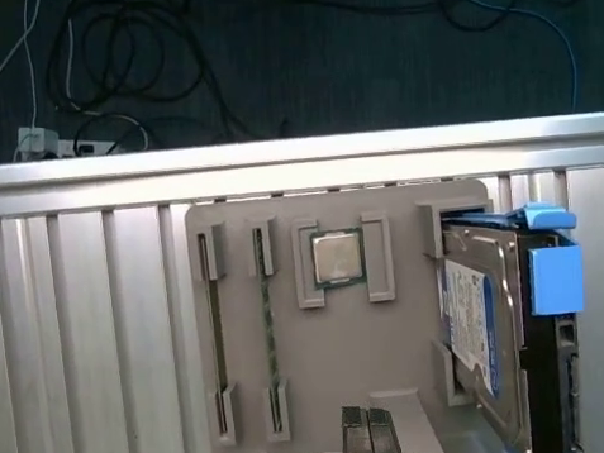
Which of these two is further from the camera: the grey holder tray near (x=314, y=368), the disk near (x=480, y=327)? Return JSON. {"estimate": "grey holder tray"}
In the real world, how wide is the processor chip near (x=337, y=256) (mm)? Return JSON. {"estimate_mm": 31}
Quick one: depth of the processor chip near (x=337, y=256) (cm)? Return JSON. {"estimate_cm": 34}
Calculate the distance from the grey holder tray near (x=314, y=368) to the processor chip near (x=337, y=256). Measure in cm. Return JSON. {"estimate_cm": 8}
